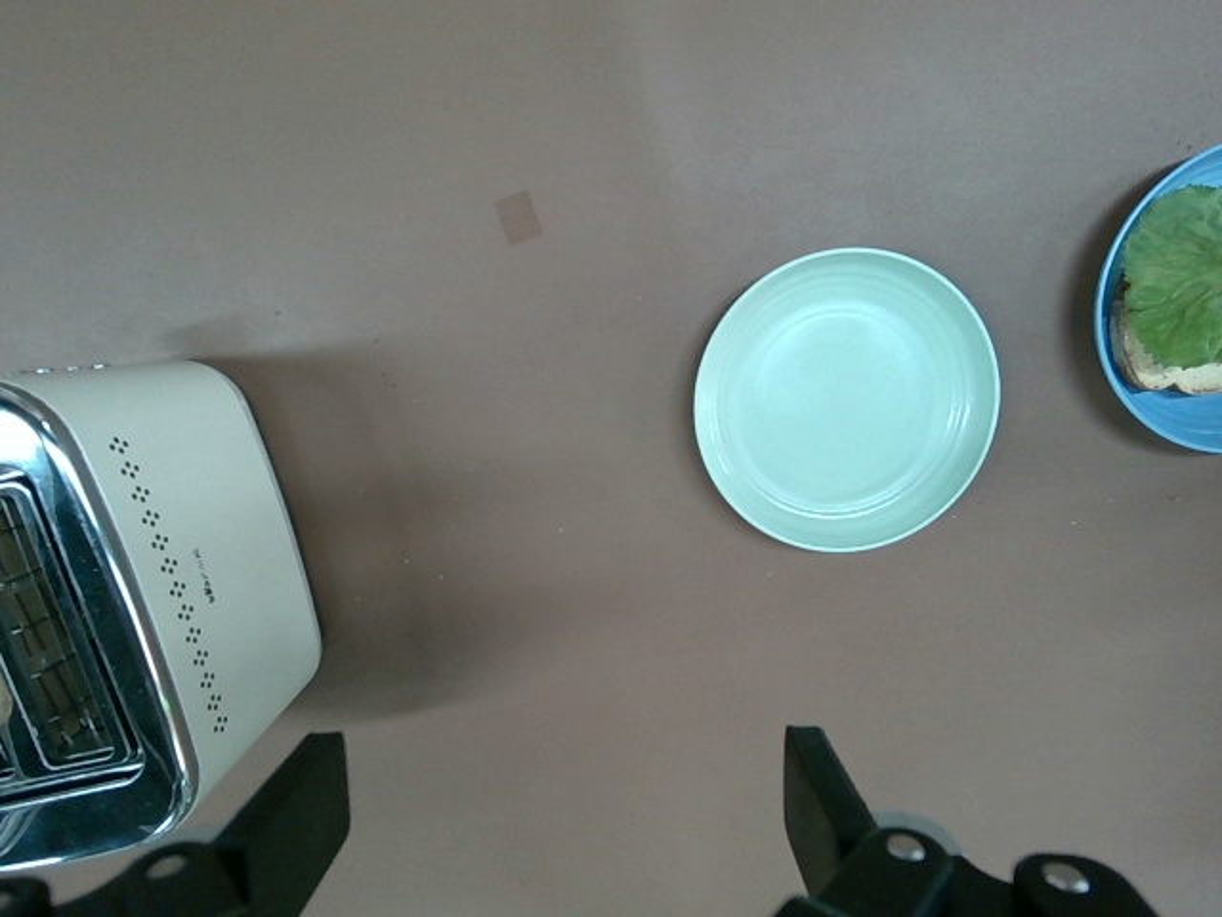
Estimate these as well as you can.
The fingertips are 36 cm off the table.
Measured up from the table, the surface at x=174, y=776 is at 18 cm.
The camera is 51 cm above the table.
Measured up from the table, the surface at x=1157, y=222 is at 2 cm.
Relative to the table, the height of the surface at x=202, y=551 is 12 cm.
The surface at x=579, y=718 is 0 cm above the table.
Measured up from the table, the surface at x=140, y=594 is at 17 cm.
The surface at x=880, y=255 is 2 cm above the table.
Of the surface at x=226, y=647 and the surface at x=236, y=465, the surface at x=236, y=465 is lower.
